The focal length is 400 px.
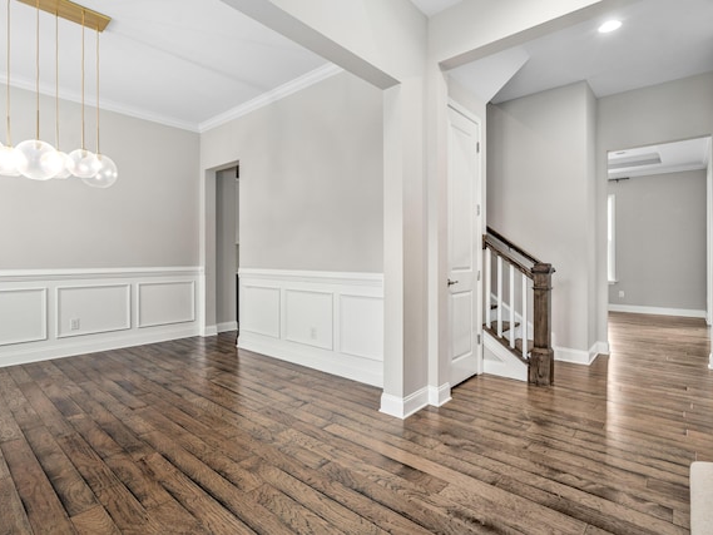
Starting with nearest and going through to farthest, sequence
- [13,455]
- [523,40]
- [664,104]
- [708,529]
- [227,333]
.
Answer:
[708,529] → [13,455] → [523,40] → [664,104] → [227,333]

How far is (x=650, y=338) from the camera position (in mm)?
5450

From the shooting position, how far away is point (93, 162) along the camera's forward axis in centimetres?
294

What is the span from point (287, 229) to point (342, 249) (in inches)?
32.4

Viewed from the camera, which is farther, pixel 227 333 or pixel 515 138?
pixel 227 333

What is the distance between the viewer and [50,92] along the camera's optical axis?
4128 mm

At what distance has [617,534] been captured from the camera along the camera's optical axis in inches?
62.3

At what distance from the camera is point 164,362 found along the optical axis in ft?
13.3

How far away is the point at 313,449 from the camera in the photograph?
2.25m

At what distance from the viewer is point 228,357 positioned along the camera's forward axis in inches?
169

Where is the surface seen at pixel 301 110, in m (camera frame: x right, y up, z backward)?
(-0.56, 1.59, -4.02)

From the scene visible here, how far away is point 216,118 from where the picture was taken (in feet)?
16.6

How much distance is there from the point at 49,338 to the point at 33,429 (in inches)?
83.4

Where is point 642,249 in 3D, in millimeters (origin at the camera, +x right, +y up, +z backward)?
(5488, 337, -7850)

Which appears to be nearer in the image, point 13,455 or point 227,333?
point 13,455

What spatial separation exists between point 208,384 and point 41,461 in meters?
1.39

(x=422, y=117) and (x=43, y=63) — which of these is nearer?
(x=422, y=117)

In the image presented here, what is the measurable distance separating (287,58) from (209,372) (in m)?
2.98

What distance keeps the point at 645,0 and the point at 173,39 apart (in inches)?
139

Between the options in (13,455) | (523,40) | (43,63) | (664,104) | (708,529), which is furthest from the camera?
(664,104)

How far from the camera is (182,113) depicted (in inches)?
194

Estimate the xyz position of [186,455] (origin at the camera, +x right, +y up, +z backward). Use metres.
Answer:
(-0.94, -1.04, -2.16)

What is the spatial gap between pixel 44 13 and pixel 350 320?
11.1 ft
